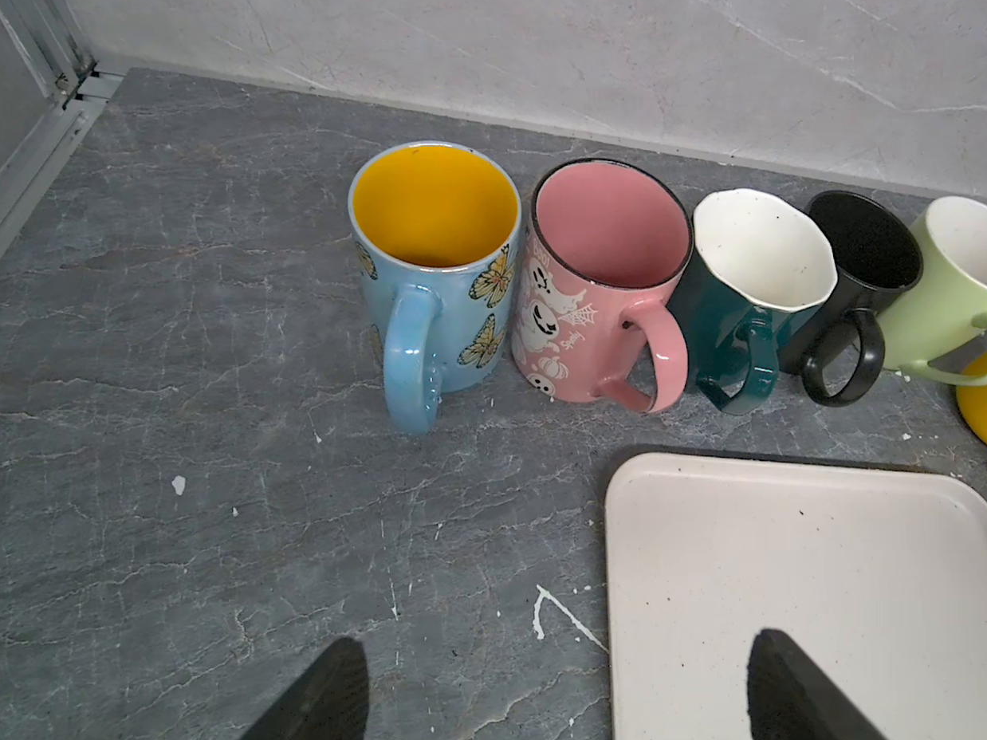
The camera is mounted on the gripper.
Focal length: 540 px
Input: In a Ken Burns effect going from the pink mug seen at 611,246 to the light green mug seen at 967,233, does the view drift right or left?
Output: right
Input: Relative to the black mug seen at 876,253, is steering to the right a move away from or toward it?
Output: toward
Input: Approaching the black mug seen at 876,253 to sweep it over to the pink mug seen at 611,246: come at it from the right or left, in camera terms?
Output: right
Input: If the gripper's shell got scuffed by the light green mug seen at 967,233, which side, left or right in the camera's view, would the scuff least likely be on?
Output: left
